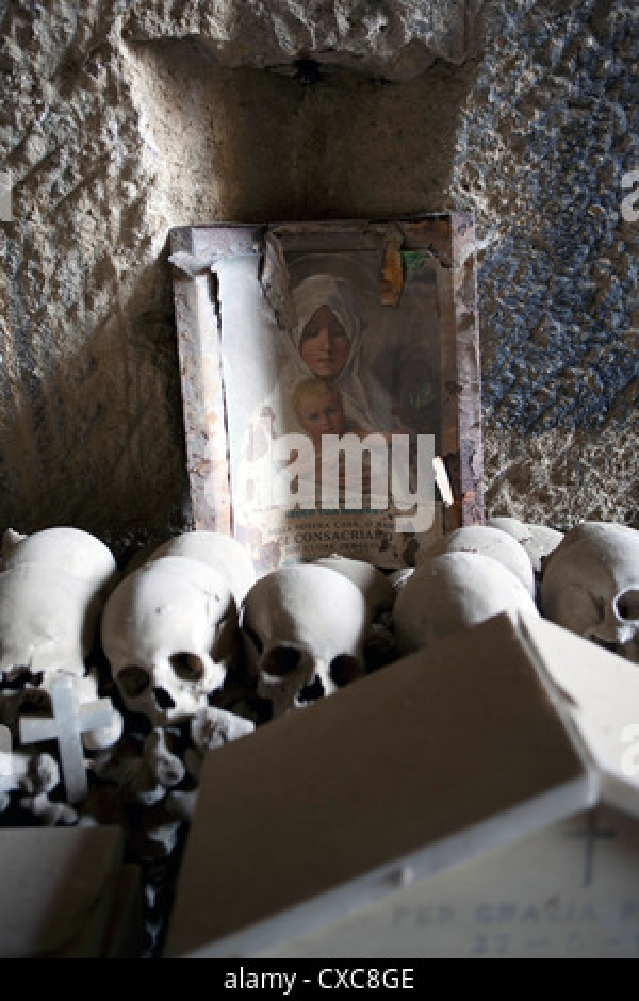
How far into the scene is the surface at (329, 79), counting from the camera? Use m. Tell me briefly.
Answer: Approximately 1.54 meters.
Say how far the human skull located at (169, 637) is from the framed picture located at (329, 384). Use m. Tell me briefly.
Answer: Straight line: 0.50 meters.
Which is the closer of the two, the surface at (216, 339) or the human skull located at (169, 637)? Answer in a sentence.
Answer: The human skull located at (169, 637) is nearer the lens.
